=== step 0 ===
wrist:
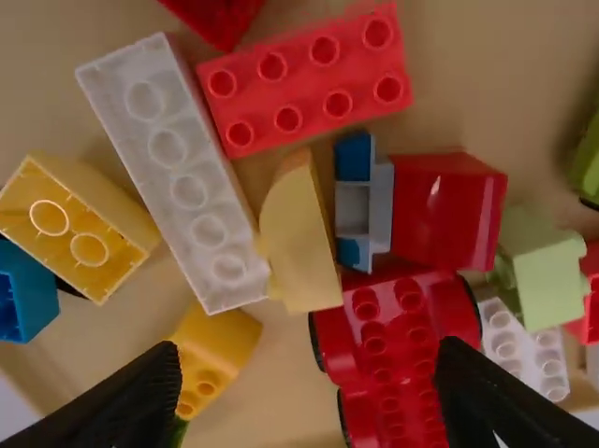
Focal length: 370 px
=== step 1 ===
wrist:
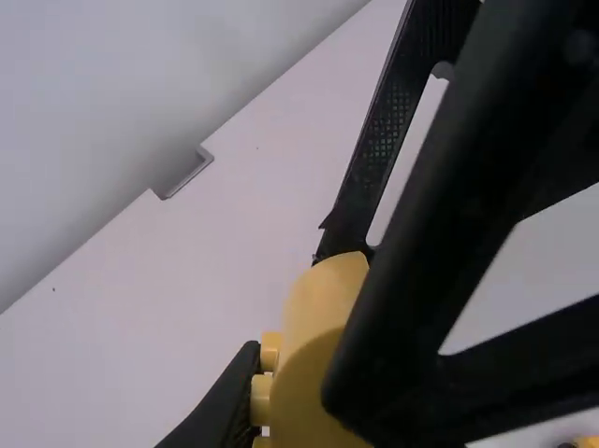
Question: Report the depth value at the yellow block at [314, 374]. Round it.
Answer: 6 cm

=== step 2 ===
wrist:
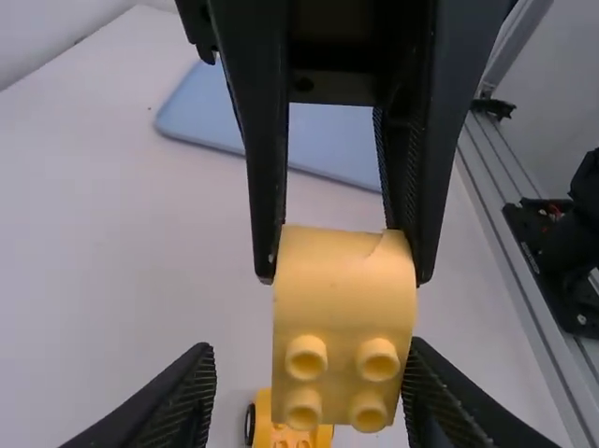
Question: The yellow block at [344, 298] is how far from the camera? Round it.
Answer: 8 cm

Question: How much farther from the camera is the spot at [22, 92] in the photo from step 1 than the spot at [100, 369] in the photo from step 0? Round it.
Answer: 9 cm

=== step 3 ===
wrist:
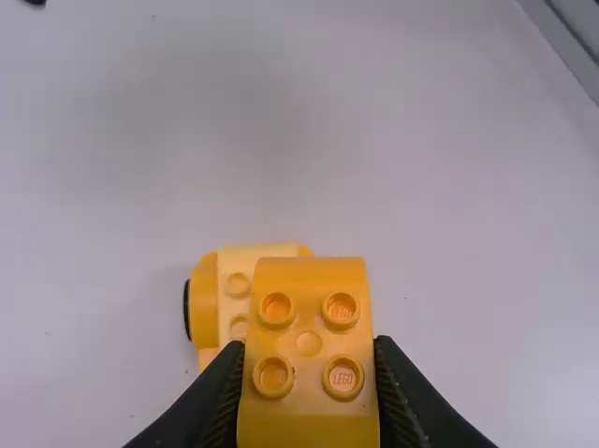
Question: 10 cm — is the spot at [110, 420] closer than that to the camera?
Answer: no

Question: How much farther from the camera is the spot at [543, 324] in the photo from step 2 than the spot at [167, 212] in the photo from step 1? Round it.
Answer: 7 cm

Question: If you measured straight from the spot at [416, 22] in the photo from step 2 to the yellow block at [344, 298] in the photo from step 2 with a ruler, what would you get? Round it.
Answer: 7 cm

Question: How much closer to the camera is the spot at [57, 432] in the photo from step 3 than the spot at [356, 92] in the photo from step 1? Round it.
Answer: 22 cm

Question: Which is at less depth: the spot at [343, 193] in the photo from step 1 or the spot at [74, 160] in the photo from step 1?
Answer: the spot at [343, 193] in the photo from step 1

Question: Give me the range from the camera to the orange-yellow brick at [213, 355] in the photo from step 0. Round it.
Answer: 15 cm

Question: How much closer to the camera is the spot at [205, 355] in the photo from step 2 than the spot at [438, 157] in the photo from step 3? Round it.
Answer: 15 cm

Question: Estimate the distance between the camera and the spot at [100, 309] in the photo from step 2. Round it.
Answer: 30 cm

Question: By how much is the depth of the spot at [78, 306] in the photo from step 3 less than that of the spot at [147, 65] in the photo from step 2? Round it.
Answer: 43 cm

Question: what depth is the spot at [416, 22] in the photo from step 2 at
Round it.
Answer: 9 cm

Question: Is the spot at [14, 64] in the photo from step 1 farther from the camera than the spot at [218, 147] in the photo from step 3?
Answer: yes

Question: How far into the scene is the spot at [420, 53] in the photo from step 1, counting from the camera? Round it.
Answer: 8 cm

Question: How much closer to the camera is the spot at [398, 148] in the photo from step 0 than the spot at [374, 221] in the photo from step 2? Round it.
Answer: 34 cm

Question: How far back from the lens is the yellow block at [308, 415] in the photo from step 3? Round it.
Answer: 8 cm

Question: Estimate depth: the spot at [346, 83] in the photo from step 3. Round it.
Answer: 26 cm

